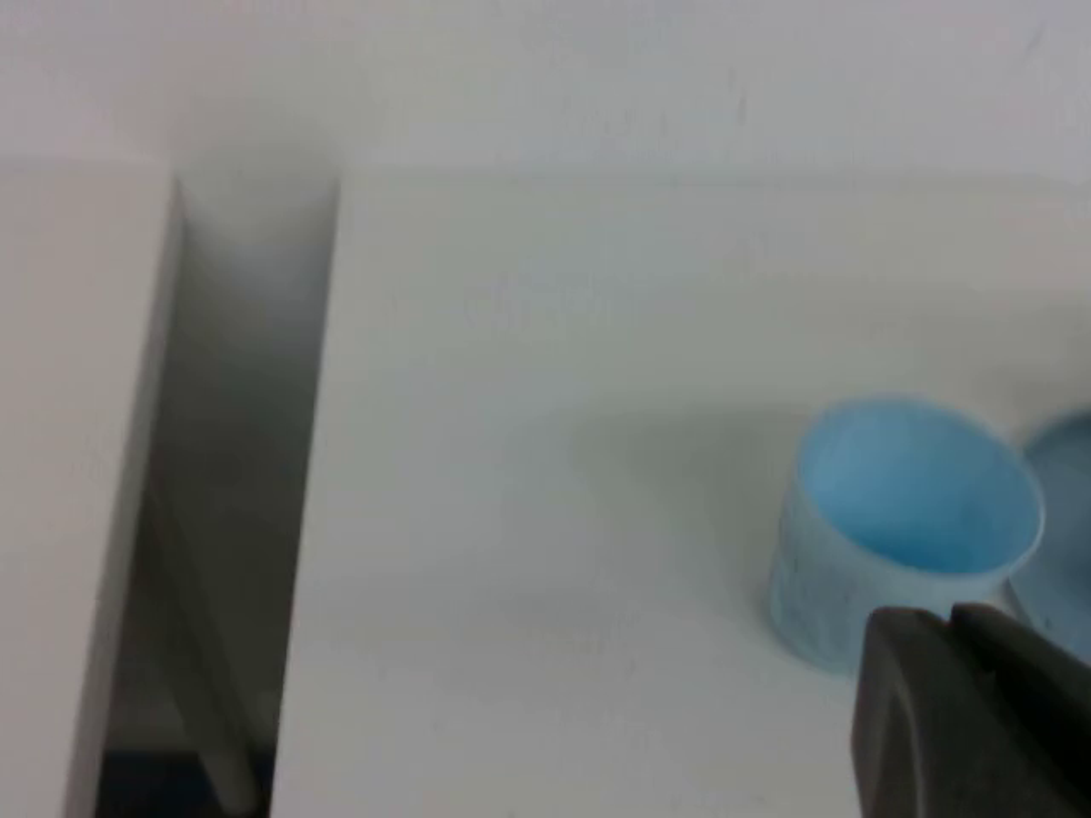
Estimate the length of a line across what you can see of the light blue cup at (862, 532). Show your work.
True span ≈ 7.4 cm
Edge pixels: (781, 510), (1011, 573)
Span in pixels = sqrt((1011 - 781)^2 + (573 - 510)^2) = 238 px
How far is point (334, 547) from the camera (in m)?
0.42
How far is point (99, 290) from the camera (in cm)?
51.6
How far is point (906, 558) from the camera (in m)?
0.39
